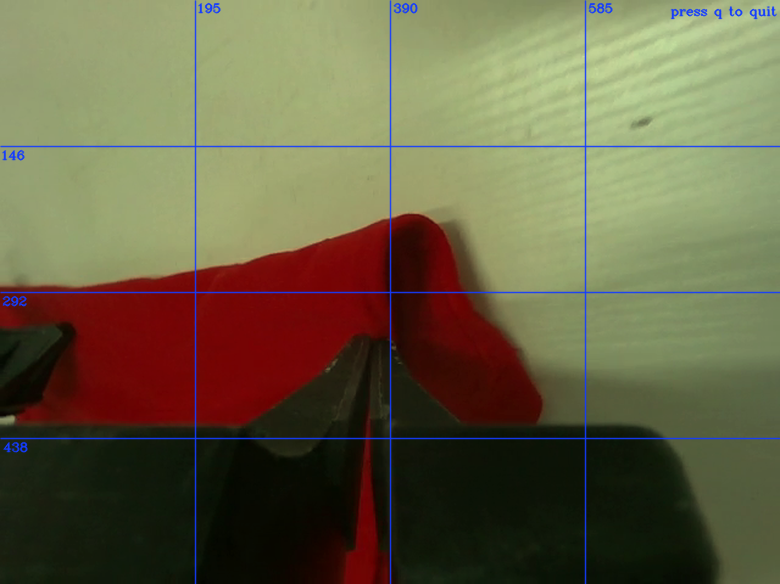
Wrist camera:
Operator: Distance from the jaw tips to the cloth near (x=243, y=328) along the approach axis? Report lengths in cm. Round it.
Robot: 4 cm
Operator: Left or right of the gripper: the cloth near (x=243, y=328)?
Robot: left
